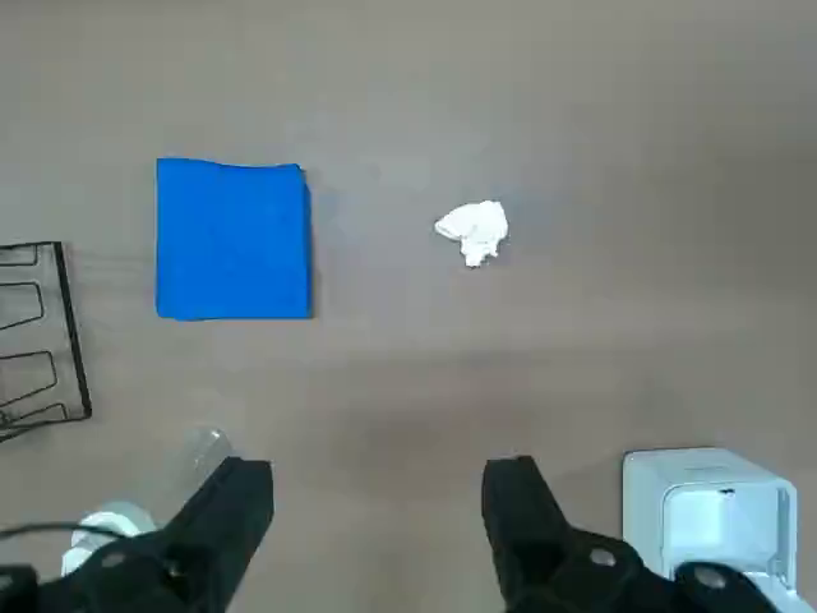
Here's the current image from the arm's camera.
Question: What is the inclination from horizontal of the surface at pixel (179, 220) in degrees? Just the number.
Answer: 3

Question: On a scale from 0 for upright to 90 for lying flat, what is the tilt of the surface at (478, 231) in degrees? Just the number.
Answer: 88

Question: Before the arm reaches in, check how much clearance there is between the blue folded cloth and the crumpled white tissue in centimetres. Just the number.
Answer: 15.2

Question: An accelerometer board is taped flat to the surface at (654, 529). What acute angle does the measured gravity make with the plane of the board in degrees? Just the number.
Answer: 4

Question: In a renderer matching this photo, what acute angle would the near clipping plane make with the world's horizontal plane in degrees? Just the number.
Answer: 5

